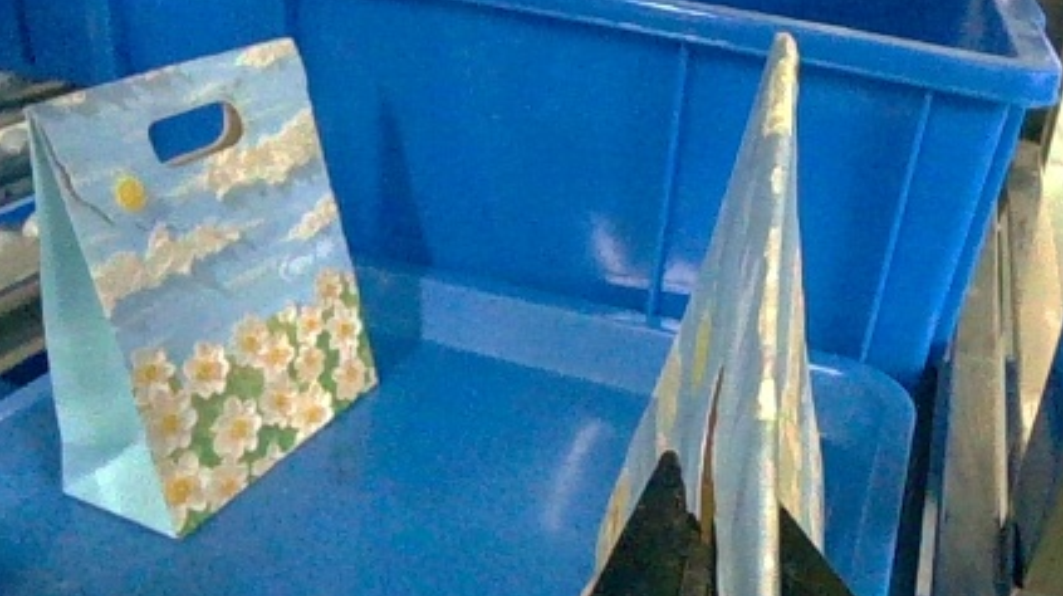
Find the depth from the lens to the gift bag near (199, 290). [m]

0.355 metres.

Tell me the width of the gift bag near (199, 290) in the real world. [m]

0.120 metres.

